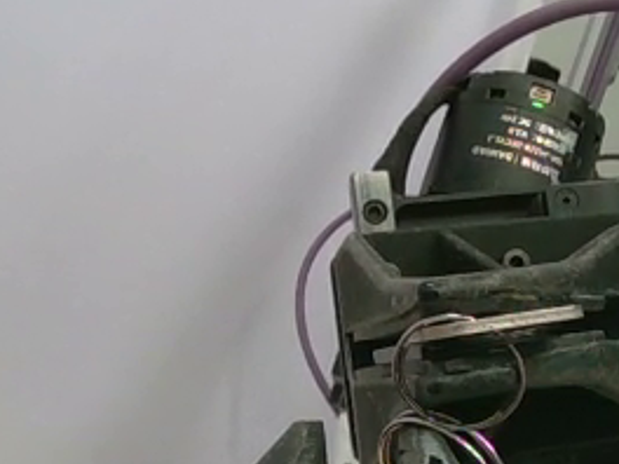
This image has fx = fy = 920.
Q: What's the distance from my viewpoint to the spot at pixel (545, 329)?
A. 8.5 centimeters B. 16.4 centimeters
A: B
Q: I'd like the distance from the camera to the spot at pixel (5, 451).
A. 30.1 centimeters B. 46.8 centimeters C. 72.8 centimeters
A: C
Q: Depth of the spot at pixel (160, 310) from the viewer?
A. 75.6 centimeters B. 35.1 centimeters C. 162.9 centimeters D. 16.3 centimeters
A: A
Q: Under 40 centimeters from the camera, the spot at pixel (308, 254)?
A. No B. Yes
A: A
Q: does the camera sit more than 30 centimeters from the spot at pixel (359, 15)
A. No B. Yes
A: B
